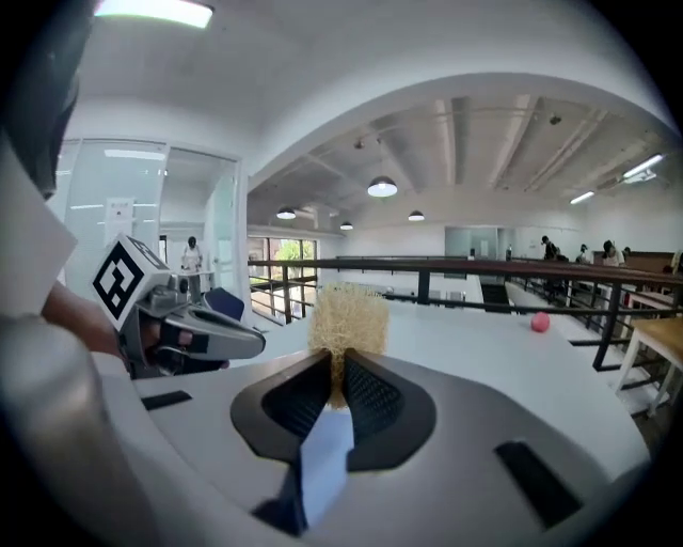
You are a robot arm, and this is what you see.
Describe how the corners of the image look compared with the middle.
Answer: The corners are black, while the middle is brightly lit.
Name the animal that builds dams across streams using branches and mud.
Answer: Beavers build dams across streams with branches and mud.
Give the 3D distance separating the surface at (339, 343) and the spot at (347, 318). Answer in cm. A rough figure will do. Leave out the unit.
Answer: 2
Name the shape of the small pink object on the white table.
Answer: Round, like a ball
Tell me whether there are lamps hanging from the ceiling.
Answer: Yes, several dome-shaped lamps hang from the ceiling.
